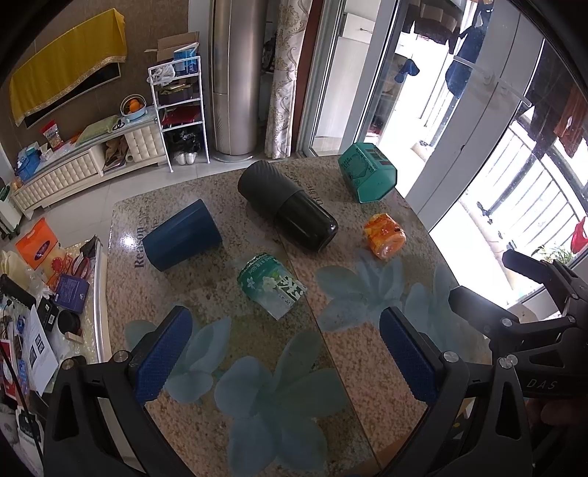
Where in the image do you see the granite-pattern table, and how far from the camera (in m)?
[368,360], 0.288 m

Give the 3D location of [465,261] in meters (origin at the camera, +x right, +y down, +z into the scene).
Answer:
(1.409, 0.139, 1.396)

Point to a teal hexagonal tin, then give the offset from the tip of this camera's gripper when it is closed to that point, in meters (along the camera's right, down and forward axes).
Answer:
(368, 176), offset (0.146, -0.160, 0.257)

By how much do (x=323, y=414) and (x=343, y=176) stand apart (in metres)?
0.460

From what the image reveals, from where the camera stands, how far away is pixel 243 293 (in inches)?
12.78

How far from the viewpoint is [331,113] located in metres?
1.522

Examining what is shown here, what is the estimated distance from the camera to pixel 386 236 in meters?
0.342

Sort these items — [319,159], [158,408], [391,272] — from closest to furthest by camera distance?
[158,408]
[391,272]
[319,159]

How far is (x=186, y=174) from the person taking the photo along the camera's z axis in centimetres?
148.7

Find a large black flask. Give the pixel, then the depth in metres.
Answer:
[290, 211], 0.338 metres

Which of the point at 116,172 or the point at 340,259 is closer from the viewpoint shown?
the point at 340,259

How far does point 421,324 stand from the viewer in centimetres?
32.5

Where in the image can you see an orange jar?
(384,236)

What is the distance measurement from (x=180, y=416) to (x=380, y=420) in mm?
282

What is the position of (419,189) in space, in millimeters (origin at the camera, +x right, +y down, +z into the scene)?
(501, -210, 748)

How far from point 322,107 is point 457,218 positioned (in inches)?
60.24

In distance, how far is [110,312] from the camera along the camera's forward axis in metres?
0.268

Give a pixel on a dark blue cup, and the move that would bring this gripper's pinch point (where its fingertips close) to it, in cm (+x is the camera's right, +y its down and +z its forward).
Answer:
(182, 235), offset (-15.3, -4.8, 16.7)

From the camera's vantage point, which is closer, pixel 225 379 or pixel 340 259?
pixel 225 379

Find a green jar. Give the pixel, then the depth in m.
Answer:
(272, 284), 0.272 m

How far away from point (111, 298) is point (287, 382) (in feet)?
1.016

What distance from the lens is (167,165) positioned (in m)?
1.511

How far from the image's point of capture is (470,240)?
1.525 m
